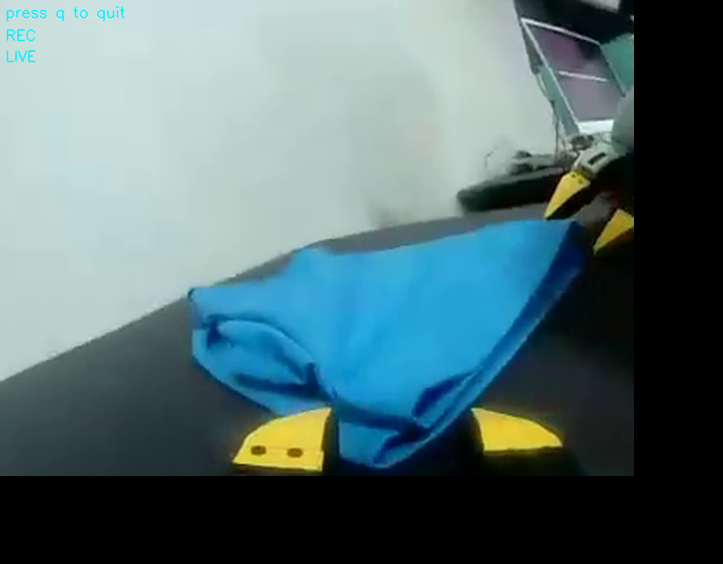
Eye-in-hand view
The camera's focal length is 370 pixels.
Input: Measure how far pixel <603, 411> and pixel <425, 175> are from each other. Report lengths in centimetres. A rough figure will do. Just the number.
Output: 120
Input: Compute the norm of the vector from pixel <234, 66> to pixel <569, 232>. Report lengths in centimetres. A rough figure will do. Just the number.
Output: 80
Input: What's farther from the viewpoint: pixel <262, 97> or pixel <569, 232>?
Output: pixel <262, 97>
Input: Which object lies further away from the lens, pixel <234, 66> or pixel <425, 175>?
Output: pixel <425, 175>
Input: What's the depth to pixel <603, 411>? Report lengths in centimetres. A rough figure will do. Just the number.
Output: 9
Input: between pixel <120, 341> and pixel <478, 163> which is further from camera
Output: pixel <478, 163>
